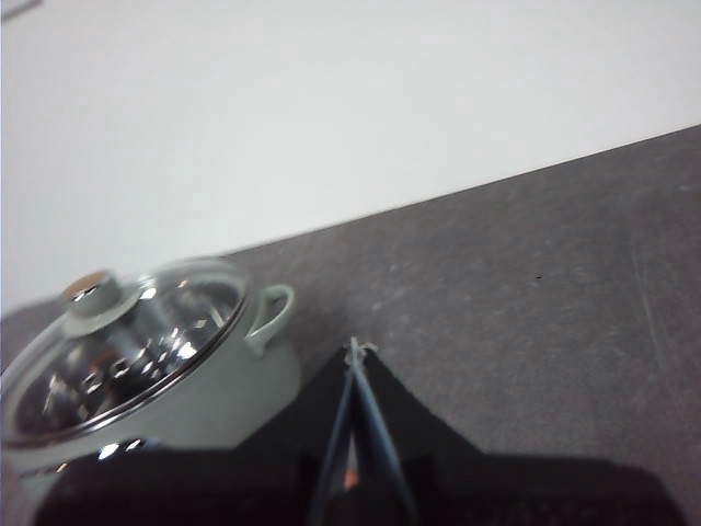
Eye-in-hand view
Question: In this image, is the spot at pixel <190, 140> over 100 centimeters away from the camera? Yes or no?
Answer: no

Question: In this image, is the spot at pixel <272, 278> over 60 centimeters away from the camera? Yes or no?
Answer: yes

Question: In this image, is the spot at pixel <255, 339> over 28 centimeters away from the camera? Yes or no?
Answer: yes

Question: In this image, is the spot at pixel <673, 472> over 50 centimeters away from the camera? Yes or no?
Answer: no

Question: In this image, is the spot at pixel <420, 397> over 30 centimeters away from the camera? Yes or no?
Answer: yes

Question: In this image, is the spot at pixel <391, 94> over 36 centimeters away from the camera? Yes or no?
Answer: yes

